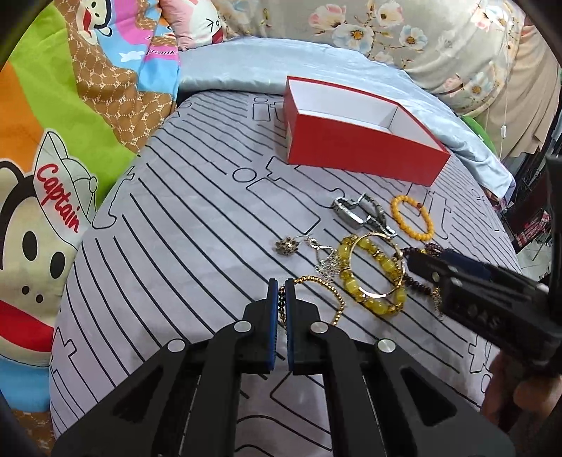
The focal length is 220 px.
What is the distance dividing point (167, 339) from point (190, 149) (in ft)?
0.694

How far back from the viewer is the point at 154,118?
31.0 cm

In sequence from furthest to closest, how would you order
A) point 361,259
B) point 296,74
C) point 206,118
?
1. point 296,74
2. point 206,118
3. point 361,259

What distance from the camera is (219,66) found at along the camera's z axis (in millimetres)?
389

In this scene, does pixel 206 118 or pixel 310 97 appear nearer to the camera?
pixel 206 118

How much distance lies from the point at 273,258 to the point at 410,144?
0.208 m

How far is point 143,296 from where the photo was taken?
13.4 cm

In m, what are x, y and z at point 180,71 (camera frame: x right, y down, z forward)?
(-0.223, -0.346, 0.346)

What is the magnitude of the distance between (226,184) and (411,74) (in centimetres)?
131.1

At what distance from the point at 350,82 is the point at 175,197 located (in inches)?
20.44

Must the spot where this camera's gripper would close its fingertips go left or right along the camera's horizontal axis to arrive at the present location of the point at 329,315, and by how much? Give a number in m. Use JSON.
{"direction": "right", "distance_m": 0.036}

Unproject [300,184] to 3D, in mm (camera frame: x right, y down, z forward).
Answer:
(21, -47, 227)

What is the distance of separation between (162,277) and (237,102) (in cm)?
32.9

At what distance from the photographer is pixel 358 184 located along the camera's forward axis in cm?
24.3

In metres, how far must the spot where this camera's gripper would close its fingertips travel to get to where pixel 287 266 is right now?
0.041

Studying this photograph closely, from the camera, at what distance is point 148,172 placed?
206 mm

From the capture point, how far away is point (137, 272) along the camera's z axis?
0.470 feet

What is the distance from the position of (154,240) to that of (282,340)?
13.1 cm

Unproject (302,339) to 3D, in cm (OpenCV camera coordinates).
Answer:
(0.8, 4.2, 7.5)

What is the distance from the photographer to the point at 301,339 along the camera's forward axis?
75mm

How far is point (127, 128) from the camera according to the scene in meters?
0.287

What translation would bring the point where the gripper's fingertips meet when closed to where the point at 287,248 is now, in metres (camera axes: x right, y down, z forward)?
(0.006, -0.019, 0.038)

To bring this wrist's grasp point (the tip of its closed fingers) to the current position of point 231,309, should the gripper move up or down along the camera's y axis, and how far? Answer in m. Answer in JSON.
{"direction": "down", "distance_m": 0.023}

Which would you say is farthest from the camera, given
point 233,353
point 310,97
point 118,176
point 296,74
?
point 296,74

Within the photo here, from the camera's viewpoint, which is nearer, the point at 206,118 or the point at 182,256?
the point at 182,256

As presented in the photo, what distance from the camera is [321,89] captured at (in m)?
0.318

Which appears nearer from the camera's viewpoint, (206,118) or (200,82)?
(206,118)
